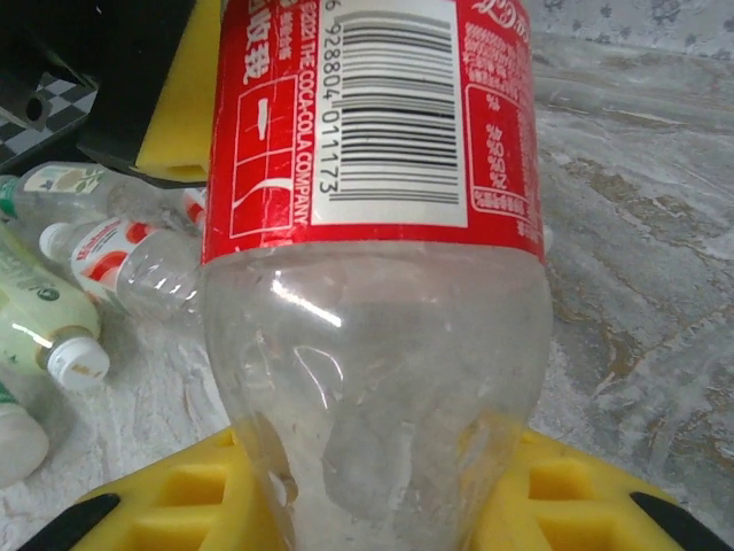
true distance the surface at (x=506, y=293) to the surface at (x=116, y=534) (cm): 6.0
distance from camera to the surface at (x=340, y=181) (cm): 6.0
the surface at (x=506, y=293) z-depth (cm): 6.7
